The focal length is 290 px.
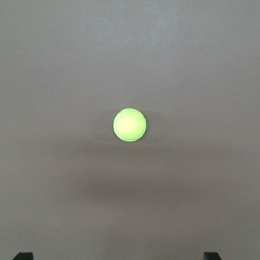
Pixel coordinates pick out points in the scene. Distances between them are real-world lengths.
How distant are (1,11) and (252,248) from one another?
73.5cm

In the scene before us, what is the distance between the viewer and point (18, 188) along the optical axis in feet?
2.110

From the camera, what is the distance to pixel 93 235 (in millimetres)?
658

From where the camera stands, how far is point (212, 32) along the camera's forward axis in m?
0.557

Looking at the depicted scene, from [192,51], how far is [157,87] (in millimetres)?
94

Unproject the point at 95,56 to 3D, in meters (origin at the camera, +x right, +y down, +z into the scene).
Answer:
(-0.068, -0.143, 0.578)

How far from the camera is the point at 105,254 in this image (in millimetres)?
667

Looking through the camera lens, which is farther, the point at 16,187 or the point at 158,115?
the point at 16,187

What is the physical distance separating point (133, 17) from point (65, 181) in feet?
1.209

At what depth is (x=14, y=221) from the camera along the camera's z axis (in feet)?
2.166

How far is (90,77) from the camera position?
58.6 centimetres

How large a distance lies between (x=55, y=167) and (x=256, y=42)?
1.580 ft

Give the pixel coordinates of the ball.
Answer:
(130, 126)

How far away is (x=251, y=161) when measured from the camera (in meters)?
0.603

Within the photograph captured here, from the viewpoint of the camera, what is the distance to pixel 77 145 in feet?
2.022

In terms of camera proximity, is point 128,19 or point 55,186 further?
point 55,186

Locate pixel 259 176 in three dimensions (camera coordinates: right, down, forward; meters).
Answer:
(0.281, 0.101, 0.609)
